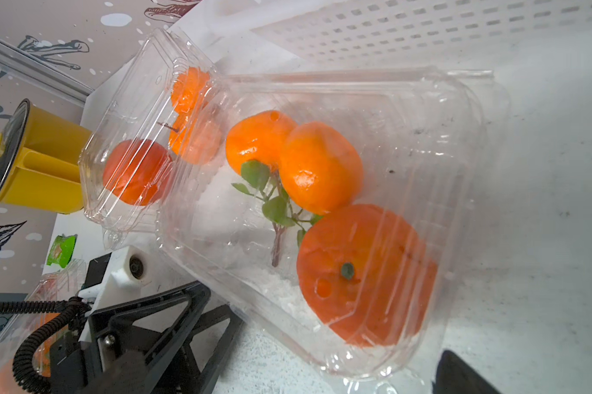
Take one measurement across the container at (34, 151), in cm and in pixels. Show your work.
Physical size ≈ 15.2 cm
Opposite edges: (24, 205), (36, 107)
Size in the image = √((36 − 24)² + (205 − 107)²) = 99 px
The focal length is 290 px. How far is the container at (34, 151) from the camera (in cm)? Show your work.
Distance from the camera = focal length × physical size / size in the image = 290 × 15.2 / 99 = 44.5 cm
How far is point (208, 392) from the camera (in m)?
0.231
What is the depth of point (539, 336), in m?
0.147
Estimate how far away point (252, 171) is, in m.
0.218
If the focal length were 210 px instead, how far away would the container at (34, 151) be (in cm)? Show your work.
Distance from the camera = focal length × physical size / size in the image = 210 × 15.2 / 99 = 32.2 cm
